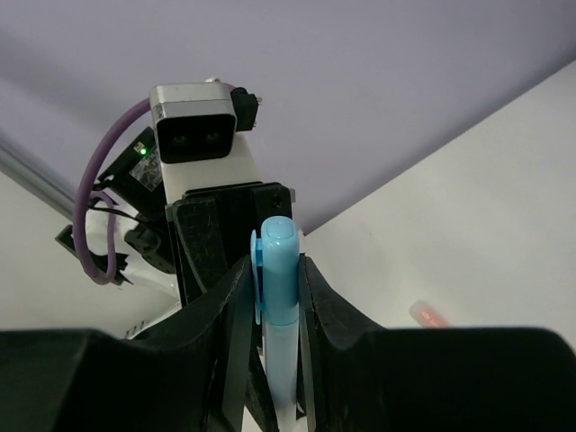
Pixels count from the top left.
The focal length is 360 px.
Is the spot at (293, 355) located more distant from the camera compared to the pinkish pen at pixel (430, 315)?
nope
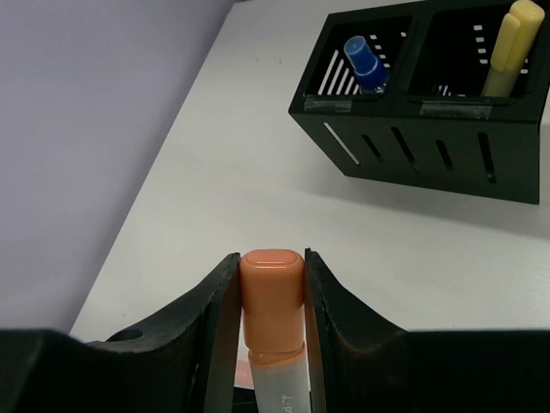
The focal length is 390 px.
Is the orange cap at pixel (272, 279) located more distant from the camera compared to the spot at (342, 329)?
yep
